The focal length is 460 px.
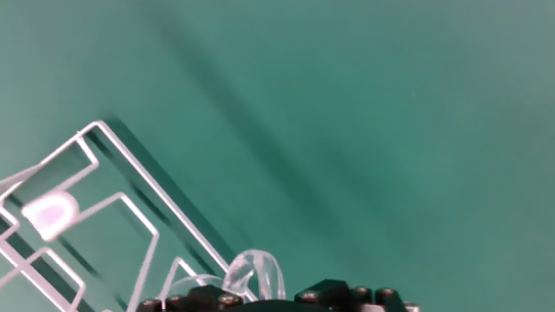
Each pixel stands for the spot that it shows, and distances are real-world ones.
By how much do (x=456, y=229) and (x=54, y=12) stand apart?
0.390 meters

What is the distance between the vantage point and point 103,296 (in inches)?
15.90

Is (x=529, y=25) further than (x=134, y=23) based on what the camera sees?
Yes

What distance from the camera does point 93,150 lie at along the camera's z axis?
1.258 feet

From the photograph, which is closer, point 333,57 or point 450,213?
point 333,57

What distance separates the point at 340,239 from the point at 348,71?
15.0 centimetres

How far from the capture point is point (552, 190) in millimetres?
434

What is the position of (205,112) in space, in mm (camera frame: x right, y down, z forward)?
(-61, -37, 389)

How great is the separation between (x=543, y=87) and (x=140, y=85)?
351 mm

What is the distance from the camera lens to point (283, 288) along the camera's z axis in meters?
0.408

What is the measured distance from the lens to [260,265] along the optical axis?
0.413 m

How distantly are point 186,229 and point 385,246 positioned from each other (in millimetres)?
181

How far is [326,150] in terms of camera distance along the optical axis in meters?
0.405

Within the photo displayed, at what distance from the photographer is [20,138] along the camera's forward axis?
37.7cm

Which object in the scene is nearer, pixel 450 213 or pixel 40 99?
pixel 40 99

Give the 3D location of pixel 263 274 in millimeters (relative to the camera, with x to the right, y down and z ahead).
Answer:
(-12, 107, 414)

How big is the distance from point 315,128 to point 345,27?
8.8 centimetres

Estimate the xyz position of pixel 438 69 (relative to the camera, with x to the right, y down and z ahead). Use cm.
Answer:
(14.0, -7.5, 40.6)

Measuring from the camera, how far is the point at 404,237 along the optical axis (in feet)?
1.396

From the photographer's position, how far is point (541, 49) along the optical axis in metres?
0.413

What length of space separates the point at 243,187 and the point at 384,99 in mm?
145
